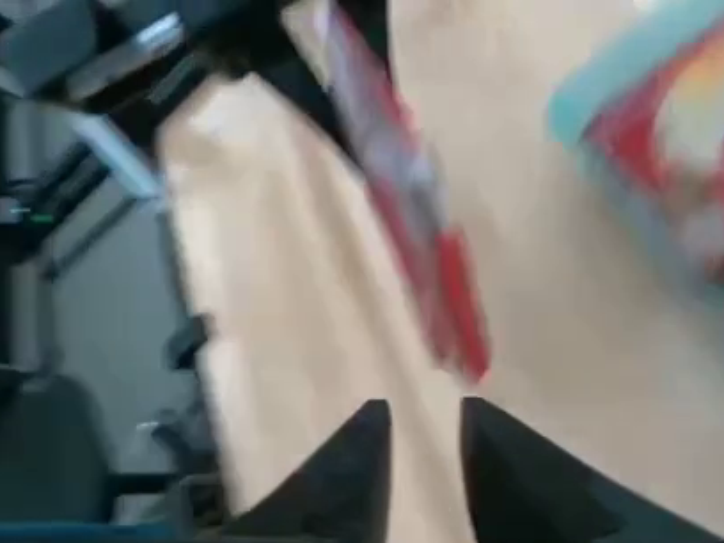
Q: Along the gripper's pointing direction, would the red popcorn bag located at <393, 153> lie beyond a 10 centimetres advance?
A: no
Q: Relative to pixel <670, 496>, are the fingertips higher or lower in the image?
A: higher
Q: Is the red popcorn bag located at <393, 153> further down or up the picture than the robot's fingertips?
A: up
